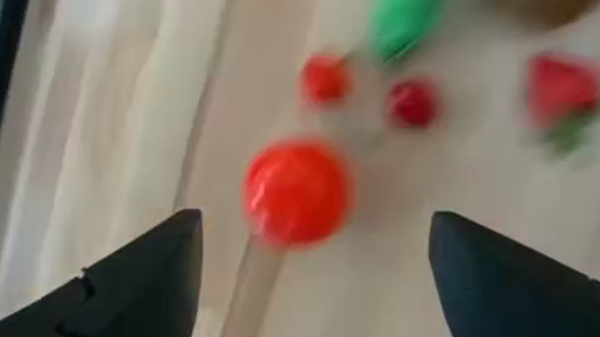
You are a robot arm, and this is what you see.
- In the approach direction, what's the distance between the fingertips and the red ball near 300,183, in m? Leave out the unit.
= 0.131
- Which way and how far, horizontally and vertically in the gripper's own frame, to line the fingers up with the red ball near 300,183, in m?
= 0.004 to the right / 0.049 down
